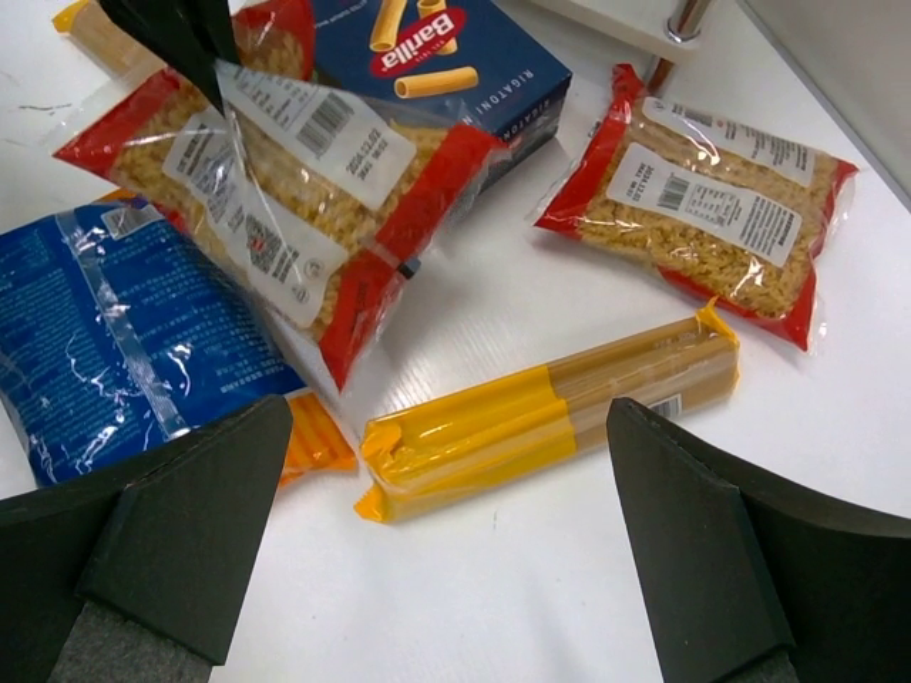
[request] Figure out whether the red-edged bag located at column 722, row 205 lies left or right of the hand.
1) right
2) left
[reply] 1)
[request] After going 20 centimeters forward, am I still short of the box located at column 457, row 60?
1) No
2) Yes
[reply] 2)
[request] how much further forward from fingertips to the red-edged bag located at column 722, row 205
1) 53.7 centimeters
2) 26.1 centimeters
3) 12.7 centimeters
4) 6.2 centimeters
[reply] 2)
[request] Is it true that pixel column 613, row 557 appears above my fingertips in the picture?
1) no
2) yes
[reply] 1)
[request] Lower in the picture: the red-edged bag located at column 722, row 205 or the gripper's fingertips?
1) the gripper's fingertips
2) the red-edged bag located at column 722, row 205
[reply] 1)
